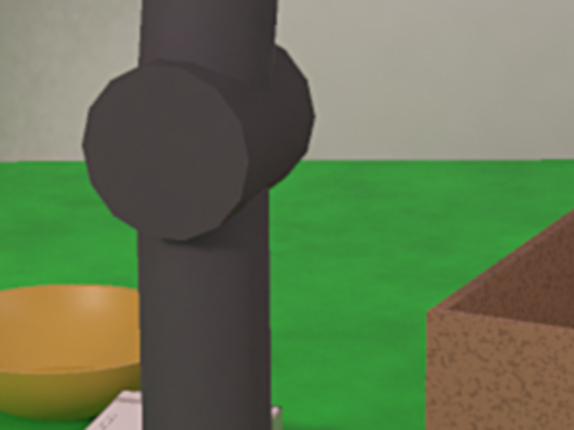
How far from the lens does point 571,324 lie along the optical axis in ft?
3.100

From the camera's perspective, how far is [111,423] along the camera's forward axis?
38.14 inches

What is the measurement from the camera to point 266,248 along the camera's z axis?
76.5 centimetres

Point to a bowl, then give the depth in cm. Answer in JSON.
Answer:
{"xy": [41, 343], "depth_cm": 111.2}

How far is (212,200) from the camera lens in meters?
0.729

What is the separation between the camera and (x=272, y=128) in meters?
0.742
